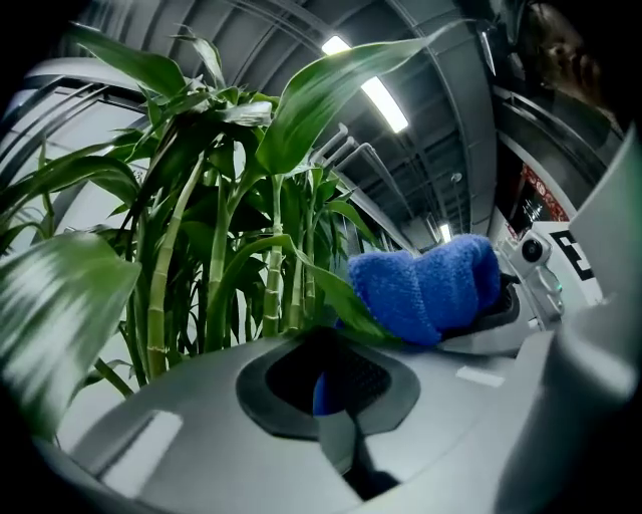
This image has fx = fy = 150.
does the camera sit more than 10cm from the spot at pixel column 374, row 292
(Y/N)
N
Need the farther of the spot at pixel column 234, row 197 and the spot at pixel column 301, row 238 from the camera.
the spot at pixel column 301, row 238
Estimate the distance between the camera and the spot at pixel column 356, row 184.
about 231.2cm
